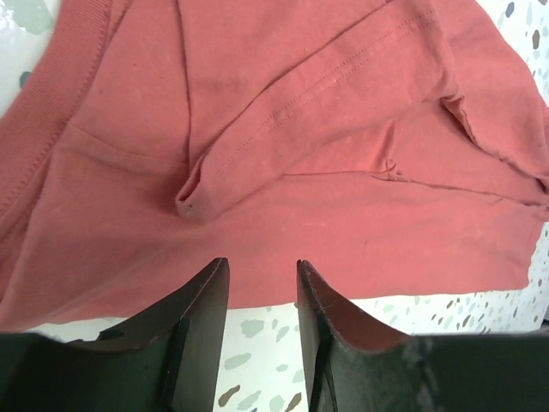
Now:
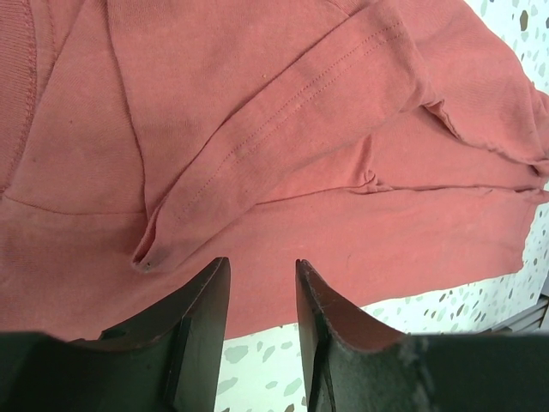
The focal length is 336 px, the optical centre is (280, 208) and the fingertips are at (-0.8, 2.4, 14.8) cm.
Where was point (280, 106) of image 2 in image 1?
[318, 78]
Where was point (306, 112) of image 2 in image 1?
[341, 86]
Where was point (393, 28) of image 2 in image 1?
[426, 16]
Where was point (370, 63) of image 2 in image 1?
[402, 48]
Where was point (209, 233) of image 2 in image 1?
[244, 191]
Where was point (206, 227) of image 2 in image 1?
[242, 185]
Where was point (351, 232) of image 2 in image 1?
[370, 218]
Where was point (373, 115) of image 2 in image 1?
[401, 98]
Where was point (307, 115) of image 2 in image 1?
[342, 90]
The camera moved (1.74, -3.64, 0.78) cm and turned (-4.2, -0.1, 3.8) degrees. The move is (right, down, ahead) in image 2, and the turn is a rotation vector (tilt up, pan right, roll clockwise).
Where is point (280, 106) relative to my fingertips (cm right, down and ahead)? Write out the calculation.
Match in image 1: (318, 78)
Lens distortion: small
With the camera's turn undone = (318, 78) rotated by (4.2, 0.1, -3.8) degrees = (310, 46)
Parallax in y = 46 - 106 = -60 px
Pixels from centre = 46 - 208 = -162 px
Depth = (focal length * move down - pixels from centre * move ahead) / parallax = (336 * (-3.64) - (-162) * 0.78) / (-60) = (-1223.04 - (-126.36)) / (-60) = -1096.68 / (-60) = 18.3 cm
Right of the camera = (x - centre x) * depth / focal length = (280 - 280) * 18.3 / 336 = 0.0 cm
Down from the camera = (y - centre y) * depth / focal length = (106 - 208) * 18.3 / 336 = -5.6 cm
From the fingertips = (right, down, depth) - fingertips = (0.0, -5.6, 18.3) - (-0.8, 2.4, 14.8) = (0.8, -8.0, 3.5) cm
Would closing now pinch that exact spot? no
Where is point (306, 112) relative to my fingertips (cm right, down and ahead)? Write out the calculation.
Match in image 1: (341, 86)
Lens distortion: small
With the camera's turn undone = (341, 86) rotated by (4.2, 0.1, -3.8) degrees = (334, 53)
Parallax in y = 53 - 112 = -59 px
Pixels from centre = 53 - 208 = -155 px
Depth = (focal length * move down - pixels from centre * move ahead) / parallax = (336 * (-3.64) - (-155) * 0.78) / (-59) = (-1223.04 - (-120.9)) / (-59) = -1102.14 / (-59) = 18.7 cm
Right of the camera = (x - centre x) * depth / focal length = (306 - 280) * 18.7 / 336 = 1.4 cm
Down from the camera = (y - centre y) * depth / focal length = (112 - 208) * 18.7 / 336 = -5.3 cm
From the fingertips = (right, down, depth) - fingertips = (1.4, -5.3, 18.7) - (-0.8, 2.4, 14.8) = (2.2, -7.7, 3.9) cm
Would closing now pinch that exact spot? no
